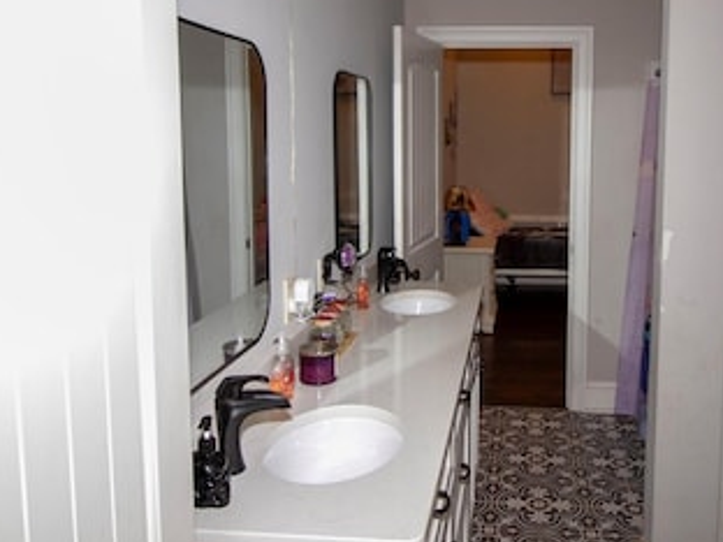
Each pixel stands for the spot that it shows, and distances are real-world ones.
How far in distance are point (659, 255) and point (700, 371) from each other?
401 mm

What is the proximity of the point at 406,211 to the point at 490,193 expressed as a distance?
3992 mm

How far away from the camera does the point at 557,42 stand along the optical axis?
11.6 feet

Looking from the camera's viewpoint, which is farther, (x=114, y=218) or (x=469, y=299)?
(x=469, y=299)

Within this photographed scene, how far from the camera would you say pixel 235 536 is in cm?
124

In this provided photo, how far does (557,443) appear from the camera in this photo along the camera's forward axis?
3.40 m

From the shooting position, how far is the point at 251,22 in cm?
173

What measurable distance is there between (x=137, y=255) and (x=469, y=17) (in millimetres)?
3202

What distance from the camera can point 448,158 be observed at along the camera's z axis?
6.56 meters

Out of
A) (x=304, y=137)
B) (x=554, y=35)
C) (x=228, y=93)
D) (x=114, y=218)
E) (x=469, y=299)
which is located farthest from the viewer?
(x=554, y=35)

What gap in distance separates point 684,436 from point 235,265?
5.02 feet

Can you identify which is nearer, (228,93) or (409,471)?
(409,471)

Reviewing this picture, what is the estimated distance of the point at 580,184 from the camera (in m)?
3.61

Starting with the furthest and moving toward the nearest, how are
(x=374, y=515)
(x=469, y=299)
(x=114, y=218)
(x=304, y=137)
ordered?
(x=469, y=299) → (x=304, y=137) → (x=374, y=515) → (x=114, y=218)

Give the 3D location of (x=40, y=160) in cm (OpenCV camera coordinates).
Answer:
(-30, -11, 71)

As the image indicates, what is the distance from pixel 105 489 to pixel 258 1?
131 cm

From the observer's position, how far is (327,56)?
237 cm

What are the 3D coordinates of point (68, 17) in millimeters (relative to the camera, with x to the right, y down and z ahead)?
(-296, -266, 725)

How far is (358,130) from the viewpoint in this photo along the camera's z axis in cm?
281

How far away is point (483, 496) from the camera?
9.62 feet

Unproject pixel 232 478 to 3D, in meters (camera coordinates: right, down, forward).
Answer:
(-0.24, 0.40, 1.43)

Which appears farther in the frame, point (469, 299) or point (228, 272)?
point (469, 299)

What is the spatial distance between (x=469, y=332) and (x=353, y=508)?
1.13 metres
